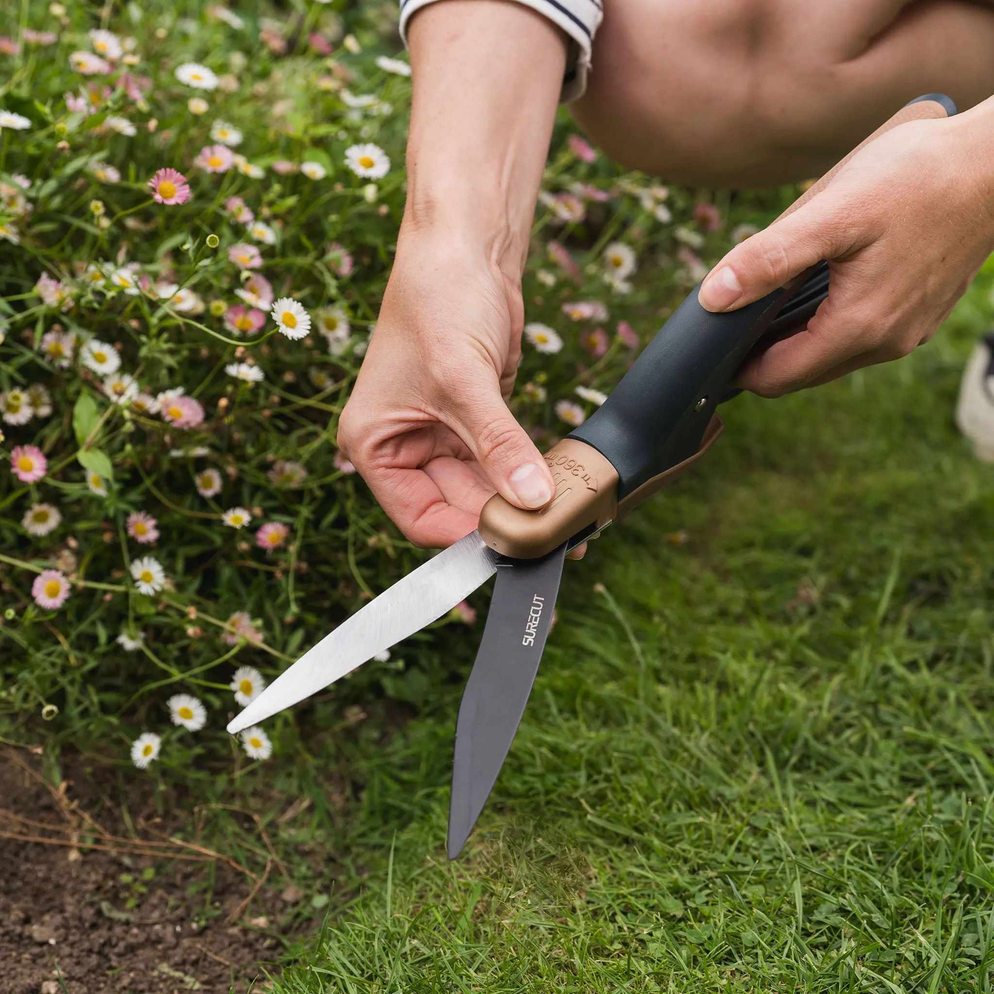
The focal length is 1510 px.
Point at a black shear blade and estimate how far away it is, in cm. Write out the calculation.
Pixel: (499, 683)
Edge pixels: (448, 856), (565, 543)
Size in pixels = √((565 - 448)² + (856 - 543)²) = 334 px
True size ≈ 10.9 cm
Distance = focal length × true size / size in pixels = 1510 × 10.9 / 334 = 49.3 cm
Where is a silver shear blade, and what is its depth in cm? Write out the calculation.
Pixel: (379, 625)
Edge pixels: (228, 729), (492, 550)
Size in pixels = √((492 - 228)² + (729 - 550)²) = 319 px
True size ≈ 10.7 cm
Distance = focal length × true size / size in pixels = 1510 × 10.7 / 319 = 50.6 cm
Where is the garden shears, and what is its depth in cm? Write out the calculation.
Pixel: (573, 517)
Edge pixels: (234, 732), (943, 99)
Size in pixels = √((943 - 234)² + (732 - 99)²) = 950 px
True size ≈ 32.2 cm
Distance = focal length × true size / size in pixels = 1510 × 32.2 / 950 = 51.2 cm
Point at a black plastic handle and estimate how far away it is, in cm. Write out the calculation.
Pixel: (694, 371)
Edge pixels: (610, 460), (953, 106)
Size in pixels = √((953 - 610)² + (460 - 106)²) = 493 px
True size ≈ 17.1 cm
Distance = focal length × true size / size in pixels = 1510 × 17.1 / 493 = 52.4 cm
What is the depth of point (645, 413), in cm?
52.3
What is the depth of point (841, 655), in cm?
69.4
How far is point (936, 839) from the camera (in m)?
0.568
